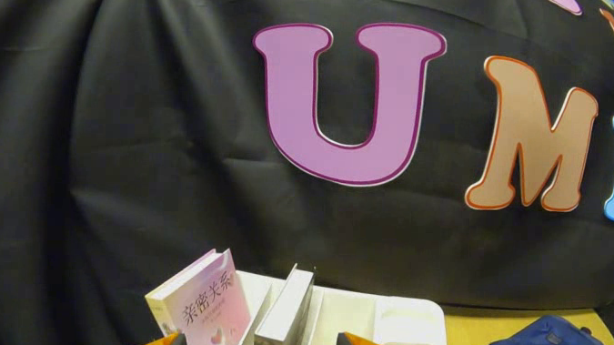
Compared with the point at (498, 154), is the pink book farther from the camera? Yes or no? Not visible? Then just say "unknown". no
From where this photo was taken, how far away is the point at (447, 238)? Round it. 51 centimeters
How far into the scene is the white bookshelf at (402, 322), counting from the camera? Round it. Not visible? Then just say "unknown". 33 centimeters
Is the point at (332, 265) nearer than 100 centimeters to the camera or not? Yes or no? yes
